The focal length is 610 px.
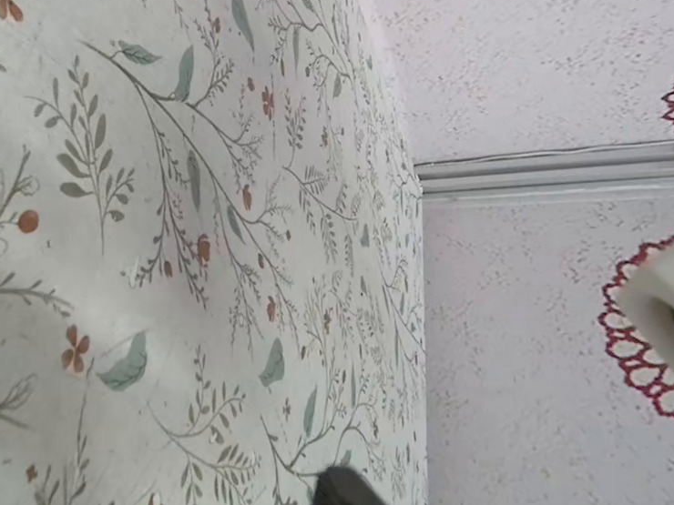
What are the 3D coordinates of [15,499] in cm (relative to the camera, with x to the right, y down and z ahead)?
(-7.4, 5.5, 13.5)

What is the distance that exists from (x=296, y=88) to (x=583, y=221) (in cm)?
56.3

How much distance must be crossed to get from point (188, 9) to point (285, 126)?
0.409 ft

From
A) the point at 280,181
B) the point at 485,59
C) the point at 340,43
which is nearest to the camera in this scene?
the point at 280,181

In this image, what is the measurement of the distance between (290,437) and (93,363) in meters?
0.184

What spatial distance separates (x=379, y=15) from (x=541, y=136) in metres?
0.275

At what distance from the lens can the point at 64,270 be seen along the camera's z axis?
156 millimetres

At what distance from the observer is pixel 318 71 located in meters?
0.420

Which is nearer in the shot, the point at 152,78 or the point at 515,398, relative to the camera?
the point at 152,78

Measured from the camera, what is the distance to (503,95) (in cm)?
75.9

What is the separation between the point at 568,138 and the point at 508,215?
0.110 meters

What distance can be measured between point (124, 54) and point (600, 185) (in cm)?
75.0

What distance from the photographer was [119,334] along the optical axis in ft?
0.601

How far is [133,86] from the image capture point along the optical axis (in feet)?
0.644

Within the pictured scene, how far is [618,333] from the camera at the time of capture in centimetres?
79.7

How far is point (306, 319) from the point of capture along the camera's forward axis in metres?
0.377

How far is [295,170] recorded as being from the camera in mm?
367

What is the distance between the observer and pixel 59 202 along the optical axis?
155 millimetres

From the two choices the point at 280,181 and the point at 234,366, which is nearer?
the point at 234,366

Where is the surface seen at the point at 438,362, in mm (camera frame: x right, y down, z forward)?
(104, 116, 823)

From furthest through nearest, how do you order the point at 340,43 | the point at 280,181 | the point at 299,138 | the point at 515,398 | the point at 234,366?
1. the point at 515,398
2. the point at 340,43
3. the point at 299,138
4. the point at 280,181
5. the point at 234,366

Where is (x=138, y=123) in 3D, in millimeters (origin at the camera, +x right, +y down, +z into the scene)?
(-67, -41, 199)

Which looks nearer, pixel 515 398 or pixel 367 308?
pixel 367 308
